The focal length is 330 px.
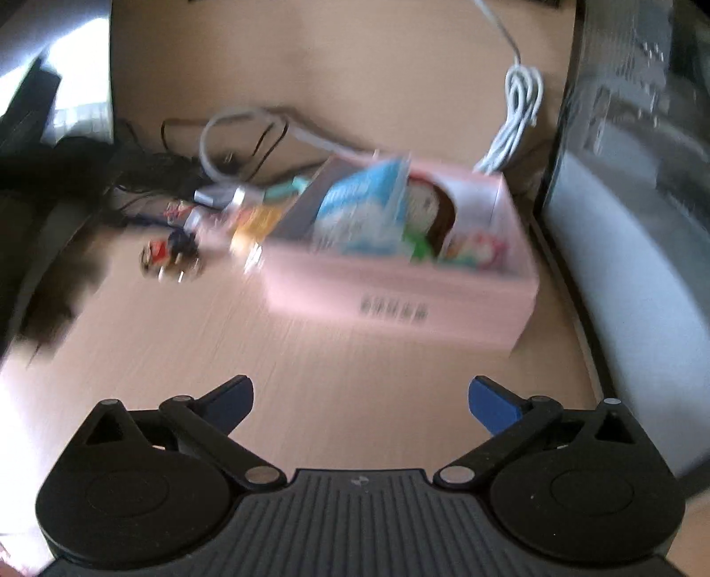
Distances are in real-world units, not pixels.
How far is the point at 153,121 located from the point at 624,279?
672 mm

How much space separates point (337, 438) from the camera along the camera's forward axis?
0.639 ft

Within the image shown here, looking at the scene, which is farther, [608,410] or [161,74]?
[161,74]

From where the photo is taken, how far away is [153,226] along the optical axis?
1.190 ft

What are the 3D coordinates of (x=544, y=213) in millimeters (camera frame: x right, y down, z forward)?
(212, -101, 345)

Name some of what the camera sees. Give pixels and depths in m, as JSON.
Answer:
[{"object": "computer case", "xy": [635, 178], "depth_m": 0.275}, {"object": "pink box", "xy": [400, 284], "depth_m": 0.221}, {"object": "pink pig toy", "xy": [477, 253], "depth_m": 0.285}, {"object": "blue packet", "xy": [355, 213], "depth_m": 0.241}, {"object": "brown-haired doll", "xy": [433, 209], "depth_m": 0.292}]

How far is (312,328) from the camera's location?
0.849 ft

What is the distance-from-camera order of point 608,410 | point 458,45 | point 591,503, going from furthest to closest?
point 458,45, point 608,410, point 591,503

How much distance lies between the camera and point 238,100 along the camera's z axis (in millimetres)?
400

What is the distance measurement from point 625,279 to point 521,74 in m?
0.269

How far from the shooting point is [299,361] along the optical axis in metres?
0.236

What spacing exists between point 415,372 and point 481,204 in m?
0.227

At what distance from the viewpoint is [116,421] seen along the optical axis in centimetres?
6.3

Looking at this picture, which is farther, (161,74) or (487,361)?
(161,74)

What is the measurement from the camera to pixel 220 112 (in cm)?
41.5

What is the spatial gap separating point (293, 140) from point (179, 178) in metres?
0.184

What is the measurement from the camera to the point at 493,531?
0.041 metres

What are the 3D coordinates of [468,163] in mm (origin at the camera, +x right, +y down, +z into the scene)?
(142, -185, 415)
